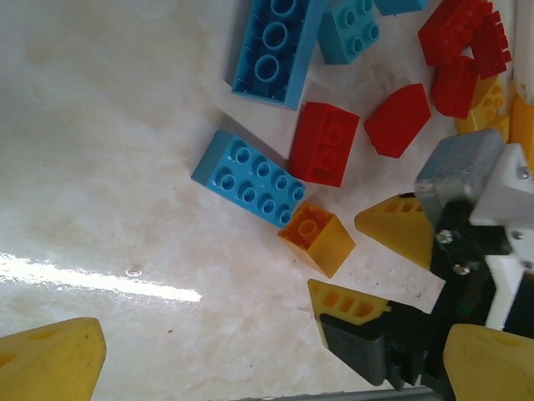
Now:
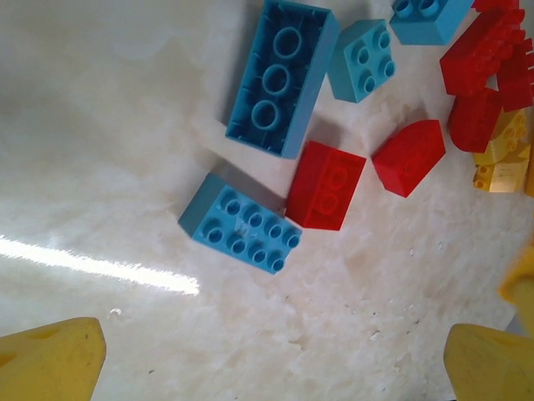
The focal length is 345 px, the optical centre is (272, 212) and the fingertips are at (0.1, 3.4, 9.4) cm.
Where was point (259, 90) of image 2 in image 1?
[260, 48]
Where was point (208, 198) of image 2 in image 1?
[219, 150]
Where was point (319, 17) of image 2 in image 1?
out of view
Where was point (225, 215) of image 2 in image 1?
[235, 163]
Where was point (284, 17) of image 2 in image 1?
out of view
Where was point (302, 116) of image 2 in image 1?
[300, 69]
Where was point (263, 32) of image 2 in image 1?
out of view
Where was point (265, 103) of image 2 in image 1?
[267, 57]
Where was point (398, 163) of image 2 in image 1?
[388, 126]
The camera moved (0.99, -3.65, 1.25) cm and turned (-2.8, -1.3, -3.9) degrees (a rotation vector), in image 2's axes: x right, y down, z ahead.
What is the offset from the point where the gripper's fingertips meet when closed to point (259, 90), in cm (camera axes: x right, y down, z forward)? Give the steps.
Match in image 1: (260, 48)
Lens distortion: small
Without the rotation = (260, 48) rotated by (2.8, 1.3, 3.9) degrees = (280, 27)
Parallax in y = 27 - 90 = -63 px
Pixels from centre = 27 - 212 = -185 px
Depth = (focal length × move down - pixels from centre × move ahead) / parallax = (345 × (-3.65) - (-185) × 1.25) / (-63) = (-1259.25 - (-231.25)) / (-63) = -1028 / (-63) = 16.3 cm
Right of the camera = (x - centre x) × depth / focal length = (259 - 272) × 16.3 / 345 = -0.6 cm
Down from the camera = (y - centre y) × depth / focal length = (90 - 212) × 16.3 / 345 = -5.8 cm
From the fingertips = (right, down, depth) - fingertips = (-0.6, -5.8, 16.3) - (0.1, 3.4, 9.4) = (-0.7, -9.2, 6.9) cm
Between the fingers? no
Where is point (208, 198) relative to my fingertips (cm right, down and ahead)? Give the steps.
Match in image 1: (219, 150)
Lens distortion: small
Without the rotation = (219, 150) rotated by (2.8, 1.3, 3.9) degrees = (231, 129)
Parallax in y = 129 - 198 = -69 px
Pixels from centre = 129 - 212 = -83 px
Depth = (focal length × move down - pixels from centre × move ahead) / parallax = (345 × (-3.65) - (-83) × 1.25) / (-69) = (-1259.25 - (-103.75)) / (-69) = -1155.5 / (-69) = 16.7 cm
Right of the camera = (x - centre x) × depth / focal length = (208 - 272) × 16.7 / 345 = -3.1 cm
Down from the camera = (y - centre y) × depth / focal length = (198 - 212) × 16.7 / 345 = -0.7 cm
From the fingertips = (right, down, depth) - fingertips = (-3.1, -0.7, 16.7) - (0.1, 3.4, 9.4) = (-3.2, -4.1, 7.3) cm
Between the fingers? no
